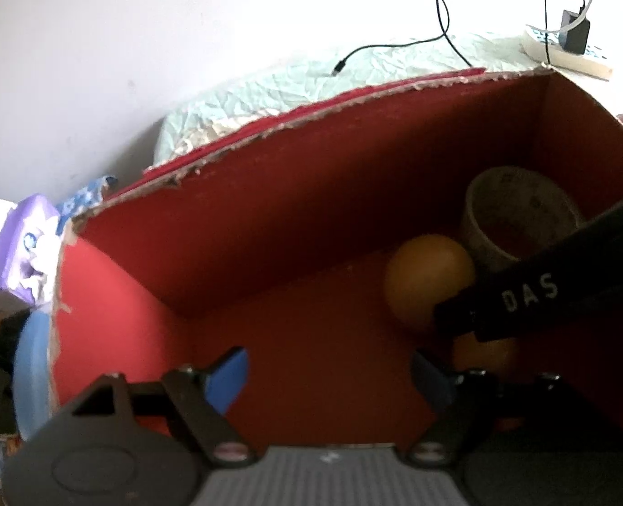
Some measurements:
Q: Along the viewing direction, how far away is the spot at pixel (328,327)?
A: 22.1 cm.
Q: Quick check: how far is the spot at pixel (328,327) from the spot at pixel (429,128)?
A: 14.0 cm.
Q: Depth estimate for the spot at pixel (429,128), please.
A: 16.7 cm.
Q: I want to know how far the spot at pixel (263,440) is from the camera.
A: 18.8 cm.
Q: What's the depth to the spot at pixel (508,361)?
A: 15.2 cm.
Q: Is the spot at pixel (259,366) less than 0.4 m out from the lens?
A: Yes.
